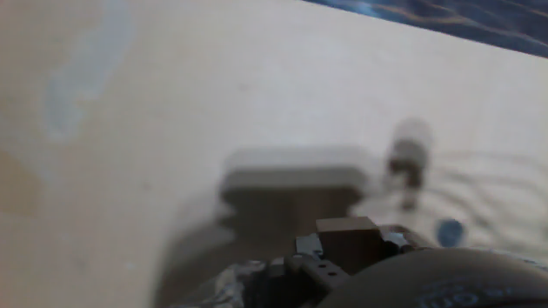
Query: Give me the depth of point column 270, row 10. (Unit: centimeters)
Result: About 26.6 cm
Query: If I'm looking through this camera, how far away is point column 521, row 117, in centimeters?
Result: About 26.9 cm
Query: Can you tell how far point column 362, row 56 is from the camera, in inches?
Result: About 10.5 in
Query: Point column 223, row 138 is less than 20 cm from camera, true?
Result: No
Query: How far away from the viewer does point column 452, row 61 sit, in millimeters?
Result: About 267 mm
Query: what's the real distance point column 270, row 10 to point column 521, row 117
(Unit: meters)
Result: About 0.186 m
